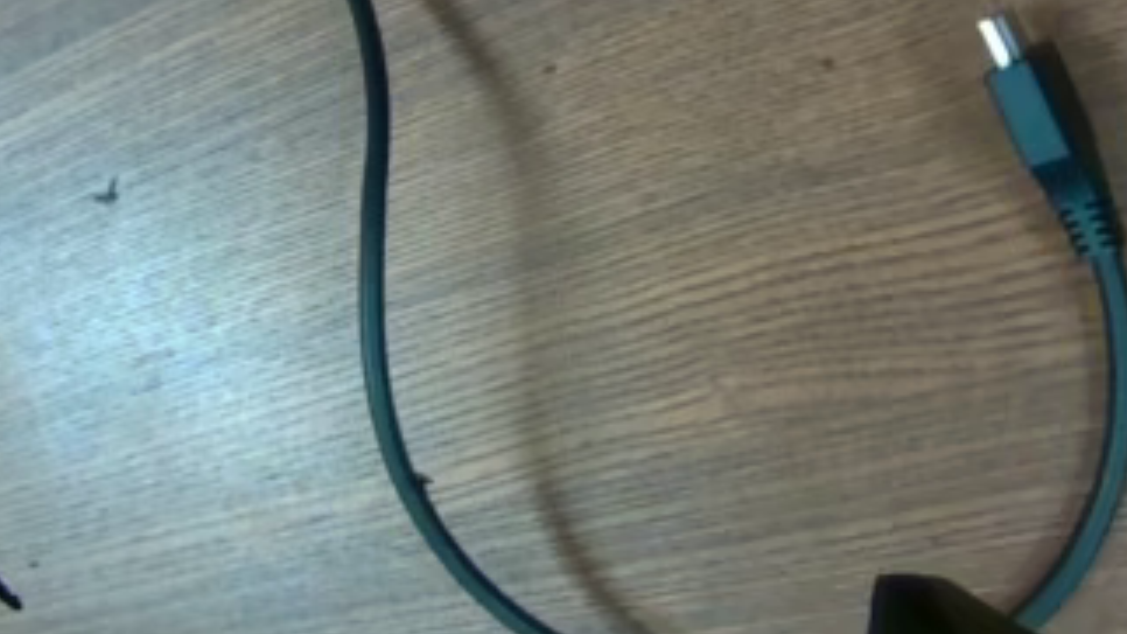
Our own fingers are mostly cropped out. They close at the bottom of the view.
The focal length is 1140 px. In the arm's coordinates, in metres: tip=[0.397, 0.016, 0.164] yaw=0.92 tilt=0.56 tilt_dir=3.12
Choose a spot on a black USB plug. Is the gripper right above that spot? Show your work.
Black USB plug: at (1030, 89)
Spot straight below the gripper: (703, 377)
Gap right in the image ≈ 0.065 m
Gap up in the image ≈ 0.060 m
Image right, in the arm's axes = (cos(yaw), sin(yaw)) = (cos(0.92), sin(0.92)) = (0.606, 0.796)
Image up, in the arm's axes = (-sin(yaw), cos(yaw)) = (-0.796, 0.606)
Move = gap right × image right + gap up × image up = 0.065 × (0.606, 0.796) + 0.060 × (-0.796, 0.606) = (-0.008, 0.088) m
Target = tip + move = (0.397, 0.016) + (-0.008, 0.088) = (0.389, 0.104) m
Distance to move = √((-0.008)² + 0.088²) = 0.088 m
Lined up (within 0.02 m)? 0.088 ≥ 0.02, so no
